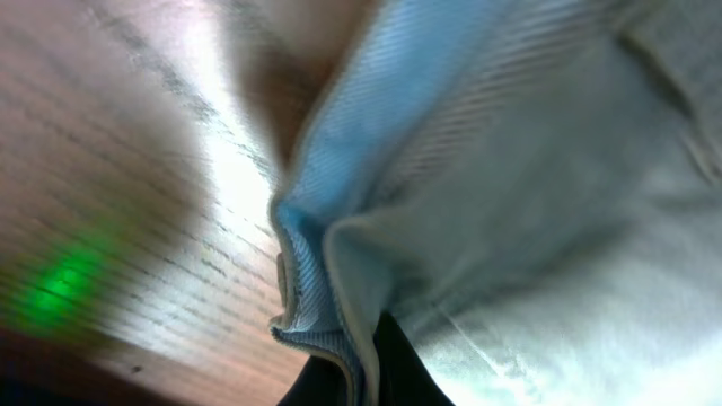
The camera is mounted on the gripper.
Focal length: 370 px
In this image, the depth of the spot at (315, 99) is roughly 6.7 centimeters.
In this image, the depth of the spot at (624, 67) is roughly 7.0 centimeters.
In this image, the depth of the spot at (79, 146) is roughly 7.1 centimeters.
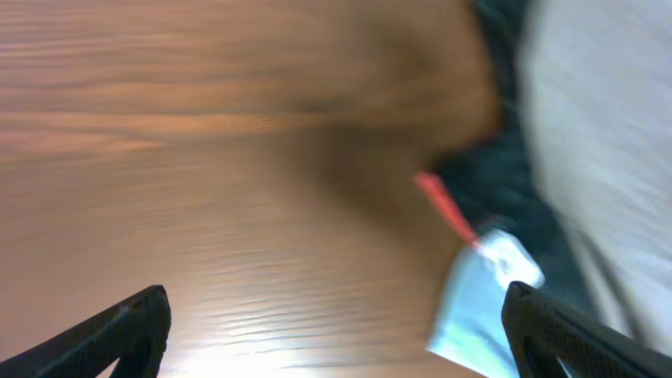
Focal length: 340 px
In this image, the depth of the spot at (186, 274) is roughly 22.4 centimeters.
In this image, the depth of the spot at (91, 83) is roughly 24.3 centimeters.
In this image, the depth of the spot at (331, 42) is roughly 25.4 centimeters.
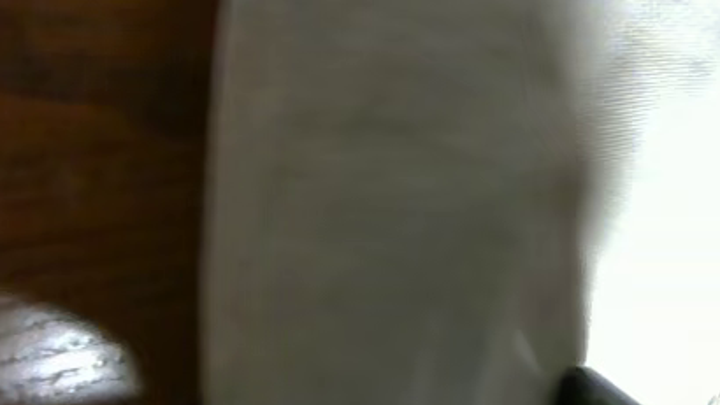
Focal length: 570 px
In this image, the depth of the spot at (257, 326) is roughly 9.1 centimeters.
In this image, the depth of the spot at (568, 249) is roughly 11.9 centimeters.
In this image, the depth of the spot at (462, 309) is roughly 10.0 centimeters.
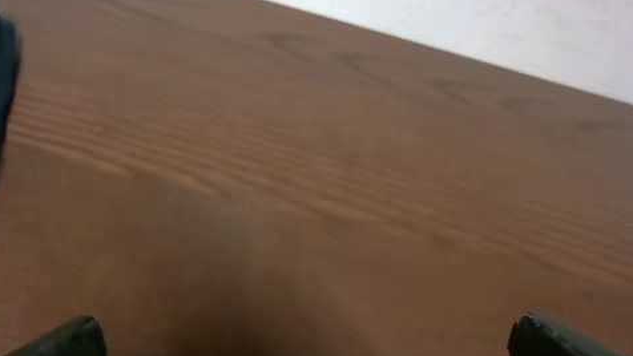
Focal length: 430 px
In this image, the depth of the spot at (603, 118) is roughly 56.1 centimeters.
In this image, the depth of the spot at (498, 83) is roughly 55.4 centimeters.
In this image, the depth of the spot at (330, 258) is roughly 28.8 centimeters.
